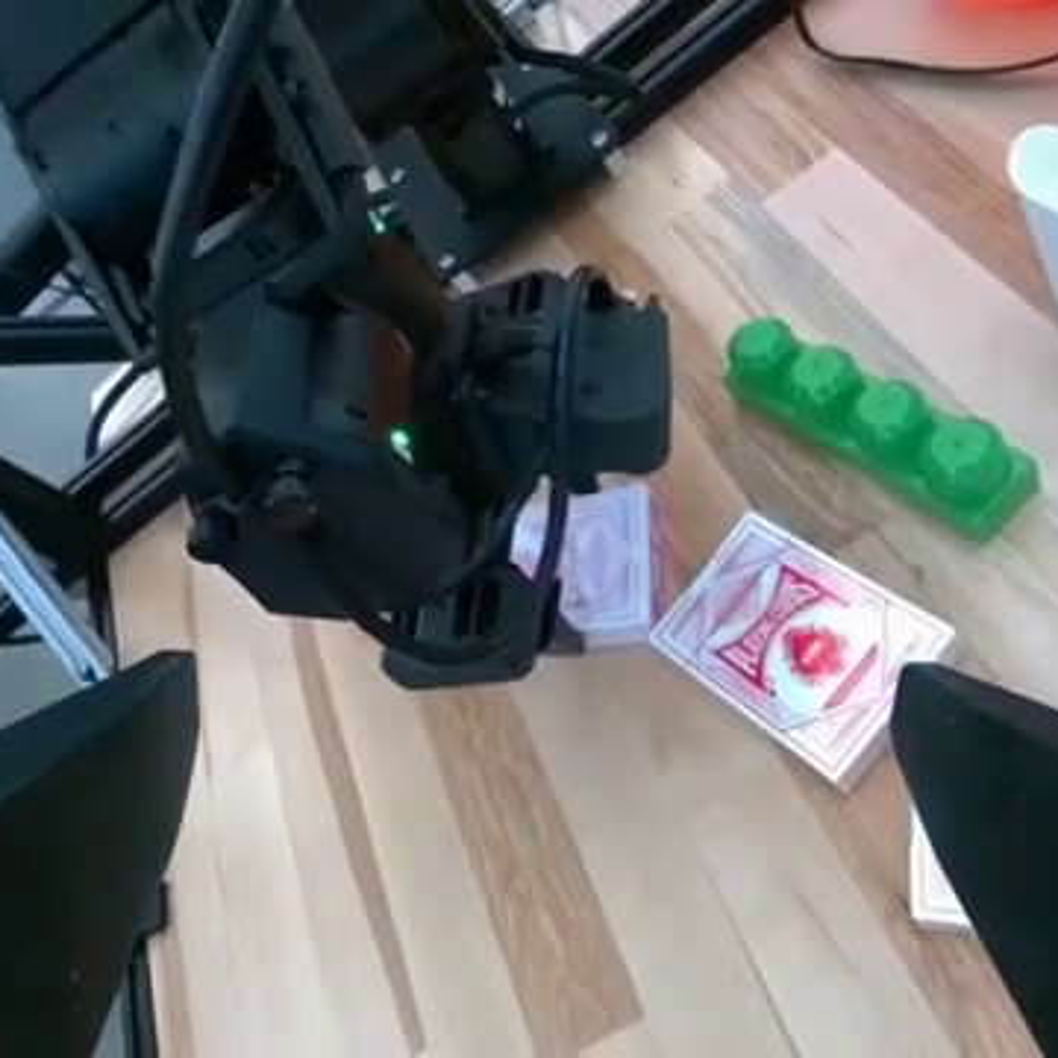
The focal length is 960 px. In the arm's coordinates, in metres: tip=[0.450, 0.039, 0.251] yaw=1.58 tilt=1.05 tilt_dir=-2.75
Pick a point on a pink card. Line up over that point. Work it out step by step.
Pink card: pixel (786, 630)
Spot straight below the gripper: (957, 979)
Error right in the picture ~ -0.025 m
Error up in the picture ~ 0.117 m
Picture right, in the arm's axes = (cos(yaw), sin(yaw)) = (cos(1.58), sin(1.58)) = (-0.009, 1.000)
Picture up, in the arm's axes = (-sin(yaw), cos(yaw)) = (-1.000, -0.009)
Move = error right * picture right + error up * picture up = -0.025 * (-0.009, 1.000) + 0.117 * (-1.000, -0.009) = (-0.117, -0.026) m
New position = tip + move = (0.450, 0.039) + (-0.117, -0.026) = (0.333, 0.013) m
Distance to move = sqrt((-0.117)**2 + (-0.026)**2) = 0.120 m
Already lined up (within 0.02 m)? 0.120 >= 0.02, so no
